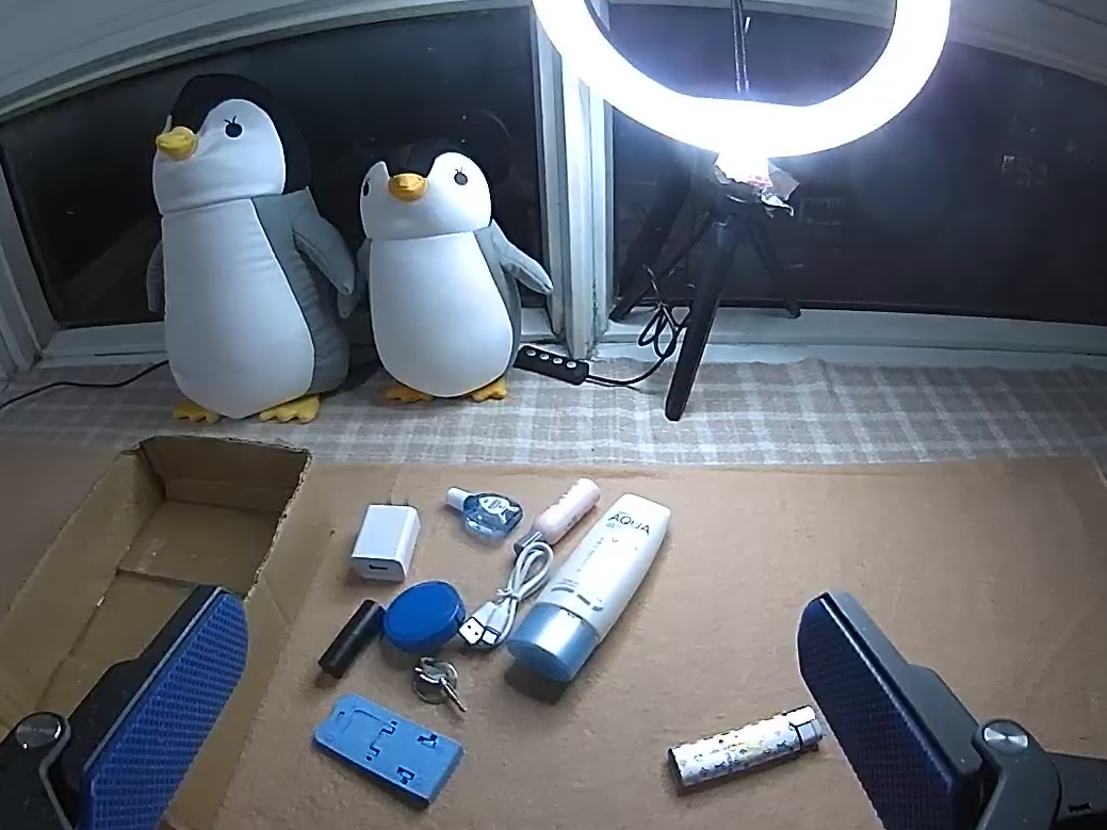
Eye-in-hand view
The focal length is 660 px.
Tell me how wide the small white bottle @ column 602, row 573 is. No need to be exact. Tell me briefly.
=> 4 centimetres
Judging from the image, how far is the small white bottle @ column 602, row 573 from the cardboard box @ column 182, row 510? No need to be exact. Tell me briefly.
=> It's about 32 centimetres.
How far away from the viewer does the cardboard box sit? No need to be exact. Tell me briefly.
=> The cardboard box sits about 46 centimetres away.
